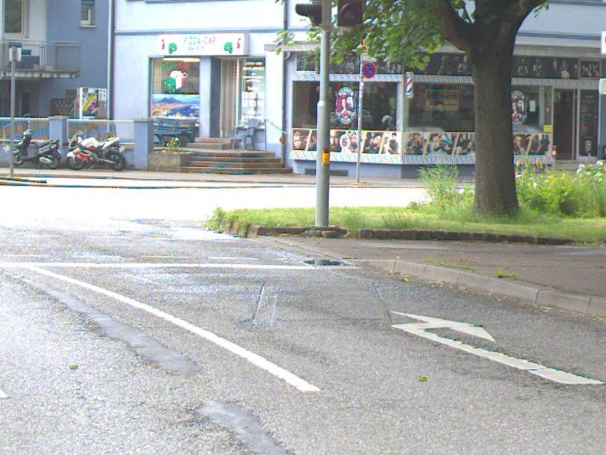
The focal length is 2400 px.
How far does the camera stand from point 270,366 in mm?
14029

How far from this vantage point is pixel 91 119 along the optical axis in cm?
6805

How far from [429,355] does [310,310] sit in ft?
10.6

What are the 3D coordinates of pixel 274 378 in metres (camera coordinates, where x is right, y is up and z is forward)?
(-0.16, -0.84, 13.49)

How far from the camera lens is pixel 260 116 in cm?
6845

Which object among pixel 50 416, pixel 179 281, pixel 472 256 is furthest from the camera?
pixel 472 256

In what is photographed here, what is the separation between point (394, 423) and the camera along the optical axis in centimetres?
1158

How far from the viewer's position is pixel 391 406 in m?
12.3

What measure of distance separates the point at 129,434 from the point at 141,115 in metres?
61.4

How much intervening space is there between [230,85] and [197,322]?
52.7 m

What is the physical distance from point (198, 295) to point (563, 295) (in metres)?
2.89

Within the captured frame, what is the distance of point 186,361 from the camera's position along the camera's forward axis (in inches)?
566

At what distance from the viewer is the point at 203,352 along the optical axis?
14.8m

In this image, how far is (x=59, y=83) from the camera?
256 feet

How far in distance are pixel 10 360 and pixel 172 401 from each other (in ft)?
7.06

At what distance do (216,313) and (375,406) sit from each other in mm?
5412

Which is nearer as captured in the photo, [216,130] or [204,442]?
[204,442]

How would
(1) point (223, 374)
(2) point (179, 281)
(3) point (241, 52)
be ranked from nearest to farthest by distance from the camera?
(1) point (223, 374), (2) point (179, 281), (3) point (241, 52)

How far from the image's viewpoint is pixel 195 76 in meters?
70.7

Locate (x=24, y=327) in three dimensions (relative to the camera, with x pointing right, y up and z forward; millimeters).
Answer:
(-1899, -678, 16409)

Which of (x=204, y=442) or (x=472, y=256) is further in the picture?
(x=472, y=256)

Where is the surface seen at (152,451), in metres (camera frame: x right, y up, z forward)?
(-0.67, -0.99, 10.74)

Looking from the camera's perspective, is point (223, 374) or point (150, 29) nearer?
point (223, 374)
